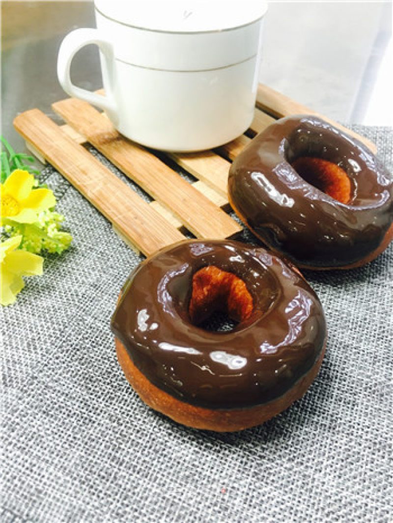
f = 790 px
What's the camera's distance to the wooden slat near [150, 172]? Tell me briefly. It's about 16.0 inches away.
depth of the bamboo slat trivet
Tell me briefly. Estimated at 16.0 inches.
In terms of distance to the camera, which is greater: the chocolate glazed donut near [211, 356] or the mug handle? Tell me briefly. It's the mug handle.
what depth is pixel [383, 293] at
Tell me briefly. Estimated at 14.4 inches.
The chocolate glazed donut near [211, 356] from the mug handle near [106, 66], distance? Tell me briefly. They're about 6.8 inches apart.
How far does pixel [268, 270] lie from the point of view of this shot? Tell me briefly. Estimated at 12.9 inches.
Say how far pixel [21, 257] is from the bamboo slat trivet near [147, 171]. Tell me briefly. Around 3.7 inches.
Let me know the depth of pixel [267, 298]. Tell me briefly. I'd estimate 12.6 inches.
